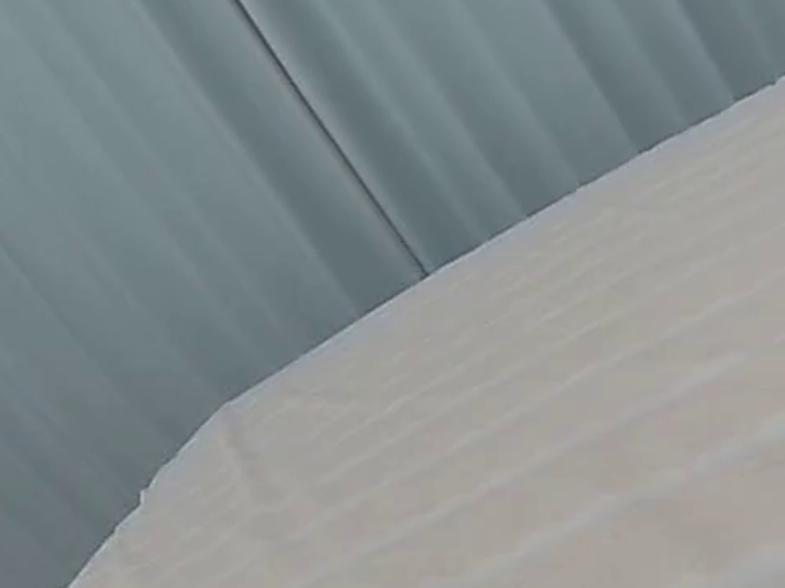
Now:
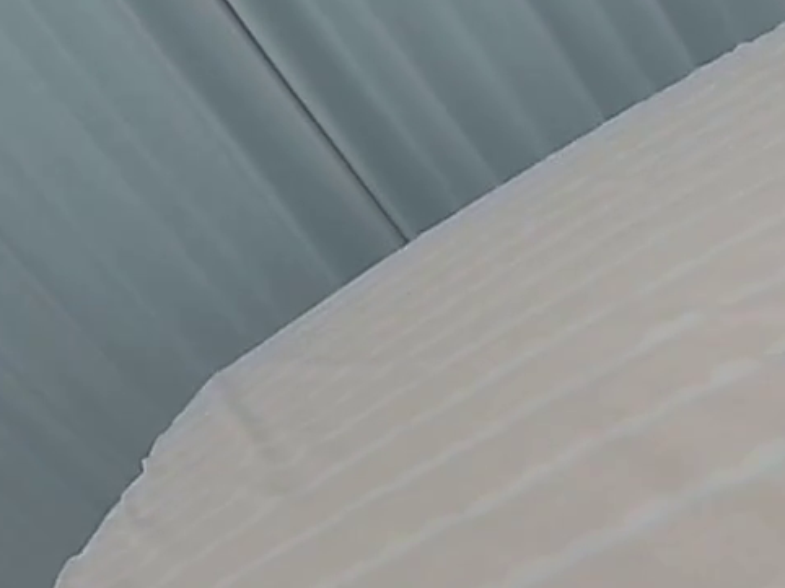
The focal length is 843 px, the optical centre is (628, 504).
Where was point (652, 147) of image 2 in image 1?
[688, 179]
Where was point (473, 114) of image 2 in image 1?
[502, 149]
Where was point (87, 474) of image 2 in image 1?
[94, 502]
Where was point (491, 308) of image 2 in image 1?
[507, 345]
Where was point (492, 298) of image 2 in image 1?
[510, 334]
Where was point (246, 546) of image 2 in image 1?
out of view
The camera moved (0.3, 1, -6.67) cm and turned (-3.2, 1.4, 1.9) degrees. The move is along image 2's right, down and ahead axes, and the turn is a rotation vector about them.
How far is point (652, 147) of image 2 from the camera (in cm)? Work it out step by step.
In image 1: (688, 179)
Lens distortion: too large to triangulate
Depth by eye ≈ 81.5 cm
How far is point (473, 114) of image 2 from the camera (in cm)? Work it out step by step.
In image 1: (502, 149)
Lens distortion: too large to triangulate
Depth by eye ≈ 136.3 cm
